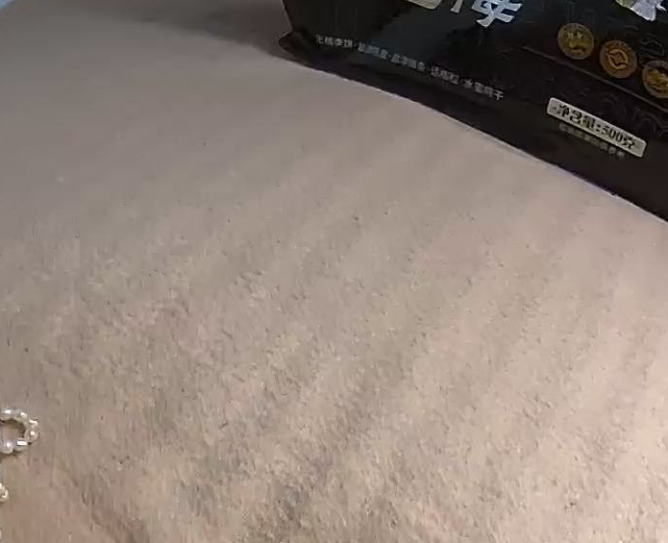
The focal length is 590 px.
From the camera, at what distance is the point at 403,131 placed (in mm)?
266

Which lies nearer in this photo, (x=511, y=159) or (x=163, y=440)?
(x=163, y=440)

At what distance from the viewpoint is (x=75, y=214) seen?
21.6 cm

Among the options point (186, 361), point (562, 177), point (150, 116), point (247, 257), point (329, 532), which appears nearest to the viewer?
point (329, 532)

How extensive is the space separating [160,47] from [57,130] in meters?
0.10

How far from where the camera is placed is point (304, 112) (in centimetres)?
27.4

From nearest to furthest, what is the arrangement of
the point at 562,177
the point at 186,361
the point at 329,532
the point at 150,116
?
1. the point at 329,532
2. the point at 186,361
3. the point at 562,177
4. the point at 150,116

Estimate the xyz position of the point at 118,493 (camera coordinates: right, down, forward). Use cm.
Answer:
(-5.4, 5.5, 13.4)

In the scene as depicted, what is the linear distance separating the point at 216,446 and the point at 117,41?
30.1 cm

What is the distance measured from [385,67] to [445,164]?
0.266 ft

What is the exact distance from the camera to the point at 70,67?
1.053 ft

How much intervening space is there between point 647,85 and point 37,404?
26.3cm

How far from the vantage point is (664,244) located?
226 millimetres

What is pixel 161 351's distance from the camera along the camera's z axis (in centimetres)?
16.9

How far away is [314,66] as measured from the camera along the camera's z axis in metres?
0.31

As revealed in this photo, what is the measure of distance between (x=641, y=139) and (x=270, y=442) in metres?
0.21

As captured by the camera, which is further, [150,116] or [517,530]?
[150,116]

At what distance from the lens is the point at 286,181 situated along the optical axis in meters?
0.23

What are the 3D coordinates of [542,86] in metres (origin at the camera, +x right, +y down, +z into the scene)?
(0.096, -0.089, 0.253)

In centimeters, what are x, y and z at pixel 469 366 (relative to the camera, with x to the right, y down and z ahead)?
(4.0, 2.7, 17.0)

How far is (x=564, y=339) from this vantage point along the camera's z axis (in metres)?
0.18

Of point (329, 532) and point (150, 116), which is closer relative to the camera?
point (329, 532)

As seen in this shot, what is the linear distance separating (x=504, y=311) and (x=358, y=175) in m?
0.08
